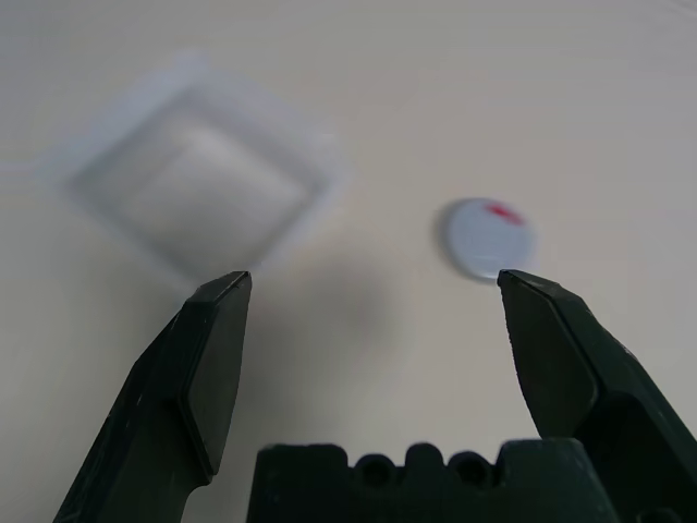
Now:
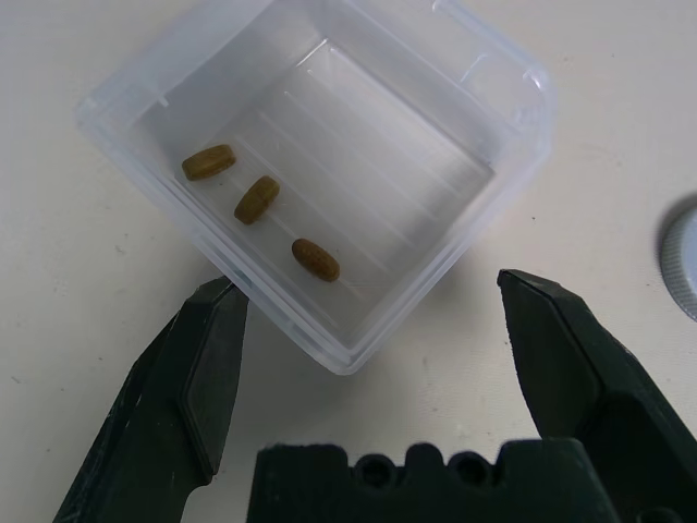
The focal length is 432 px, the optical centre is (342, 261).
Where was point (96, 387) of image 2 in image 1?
[37, 393]
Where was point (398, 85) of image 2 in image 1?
[266, 156]
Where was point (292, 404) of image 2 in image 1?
hidden
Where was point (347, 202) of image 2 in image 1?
[233, 236]
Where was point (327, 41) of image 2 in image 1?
[214, 132]
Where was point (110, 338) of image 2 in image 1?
[49, 354]
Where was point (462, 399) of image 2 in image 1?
[323, 363]
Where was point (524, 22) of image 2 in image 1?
[351, 111]
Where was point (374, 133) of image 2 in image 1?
[250, 189]
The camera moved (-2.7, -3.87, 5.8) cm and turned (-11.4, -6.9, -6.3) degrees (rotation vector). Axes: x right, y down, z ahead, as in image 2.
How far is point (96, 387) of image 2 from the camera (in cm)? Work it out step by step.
Same point in image 1: (37, 393)
Lens distortion: small
Corrected for the turn = (37, 393) rotated by (11.4, 6.9, 6.3) degrees = (110, 270)
Parallax in y = 270 − 387 = -117 px
Pixels from centre = 270 − 261 = 9 px
Depth = (focal length × move down − pixels from centre × move ahead) ÷ parallax = (432 × (-3.87) − 9 × 5.8) ÷ (-117) = (-1671.84 − 52.2) ÷ (-117) = -1724.04 ÷ (-117) = 14.7 cm
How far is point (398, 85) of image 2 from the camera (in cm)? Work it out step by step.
Same point in image 1: (266, 156)
Lens distortion: small
Corrected for the turn = (266, 156) rotated by (11.4, 6.9, 6.3) degrees = (333, 56)
Parallax in x = 333 − 398 = -65 px
Pixels from centre = 333 − 342 = -9 px
Depth = (focal length × move right − pixels from centre × move ahead) ÷ parallax = (432 × (-2.7) − (-9) × 5.8) ÷ (-65) = (-1166.4 − (-52.2)) ÷ (-65) = -1114.2 ÷ (-65) = 17.1 cm
